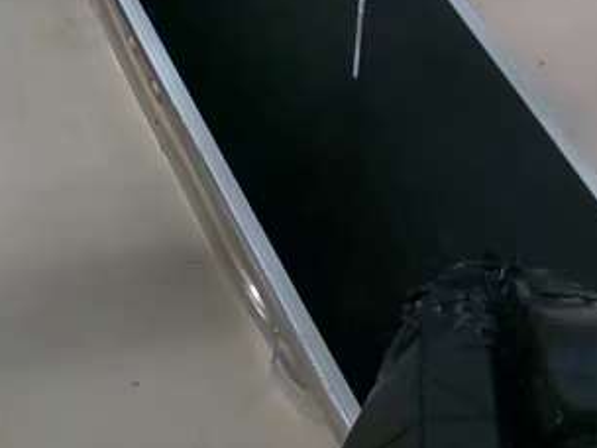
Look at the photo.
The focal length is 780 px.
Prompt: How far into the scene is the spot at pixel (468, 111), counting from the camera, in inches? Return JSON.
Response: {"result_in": 5.3}

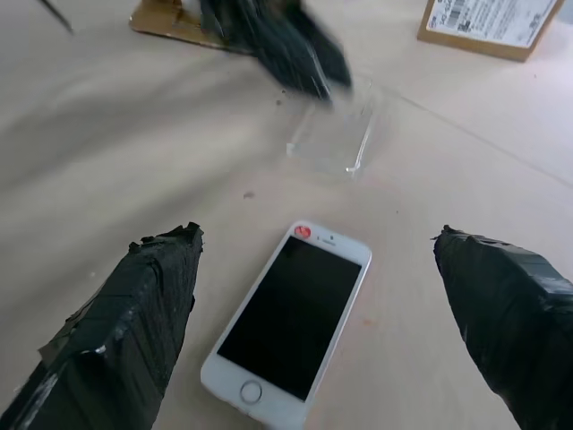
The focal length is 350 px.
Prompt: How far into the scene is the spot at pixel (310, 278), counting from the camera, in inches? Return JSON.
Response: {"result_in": 8.2}

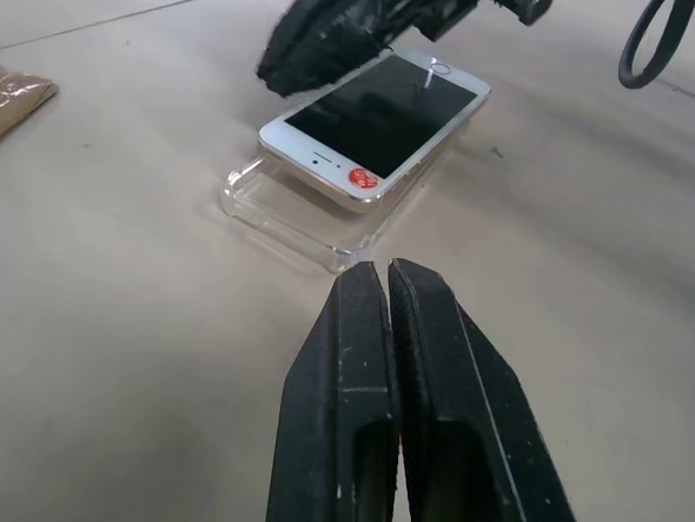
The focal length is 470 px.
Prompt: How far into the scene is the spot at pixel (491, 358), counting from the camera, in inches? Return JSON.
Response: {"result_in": 2.6}

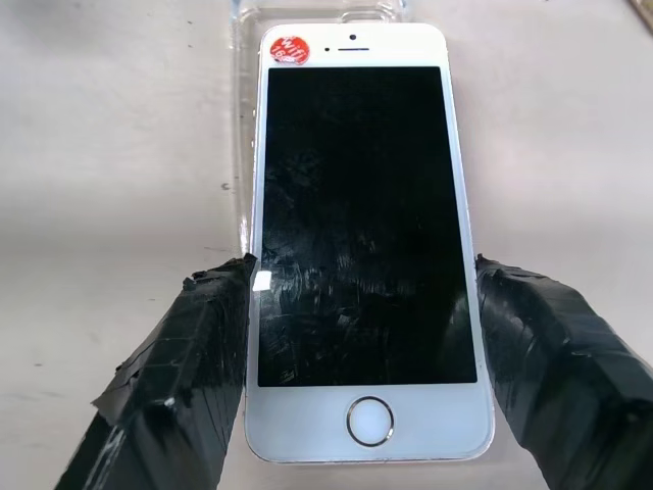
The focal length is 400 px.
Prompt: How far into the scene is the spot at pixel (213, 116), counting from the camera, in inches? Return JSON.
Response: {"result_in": 5.1}

